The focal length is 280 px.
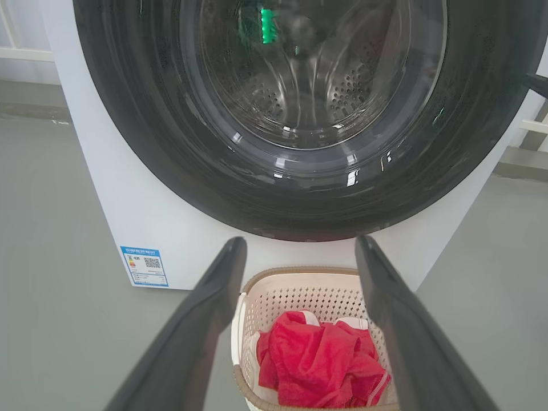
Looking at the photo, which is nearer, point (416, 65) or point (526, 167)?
point (416, 65)

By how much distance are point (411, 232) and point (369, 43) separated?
290 millimetres

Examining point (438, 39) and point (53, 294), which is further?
point (53, 294)

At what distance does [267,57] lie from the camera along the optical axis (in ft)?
1.178

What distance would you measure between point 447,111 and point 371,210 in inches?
6.53

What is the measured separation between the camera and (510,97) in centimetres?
29.5

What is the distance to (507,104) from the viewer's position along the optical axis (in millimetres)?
301

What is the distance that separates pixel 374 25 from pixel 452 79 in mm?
115

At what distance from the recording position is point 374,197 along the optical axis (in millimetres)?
408

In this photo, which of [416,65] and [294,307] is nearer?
[416,65]

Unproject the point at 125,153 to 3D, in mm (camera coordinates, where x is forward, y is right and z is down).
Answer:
(413, -209, -73)

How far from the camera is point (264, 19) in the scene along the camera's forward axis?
0.332 meters

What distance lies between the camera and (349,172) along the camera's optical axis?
414 mm

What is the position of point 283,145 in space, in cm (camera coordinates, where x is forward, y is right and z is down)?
(40.6, 1.5, -8.6)

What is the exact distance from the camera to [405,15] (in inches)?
12.17

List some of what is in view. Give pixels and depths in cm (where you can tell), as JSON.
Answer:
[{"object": "washing machine door", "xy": [152, 143]}, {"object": "perforated steel drum", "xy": [346, 91], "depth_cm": 37.7}]

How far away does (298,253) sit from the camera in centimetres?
51.4
